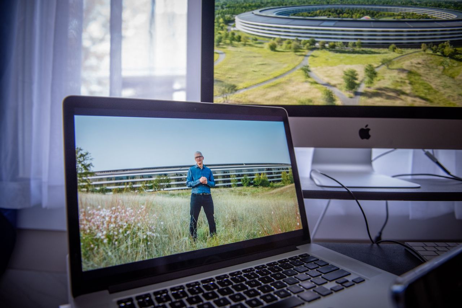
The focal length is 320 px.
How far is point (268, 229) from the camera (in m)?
0.476
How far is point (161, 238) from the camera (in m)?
0.401
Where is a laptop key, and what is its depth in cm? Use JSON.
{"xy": [336, 275], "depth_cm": 40.5}
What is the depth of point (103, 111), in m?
0.406
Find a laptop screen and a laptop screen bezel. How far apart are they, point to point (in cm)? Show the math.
Laptop screen: pixel (176, 187), depth ~ 42.8 cm
Laptop screen bezel: pixel (171, 260), depth ~ 39.7 cm
Difference across the image ~ 8.8 cm
Depth difference = 42.8 - 39.7 = 3.1 cm
Straight-line distance = sqrt(difference across the image**2 + depth difference**2) = sqrt(8.8**2 + 3.1**2) = 9.3 cm
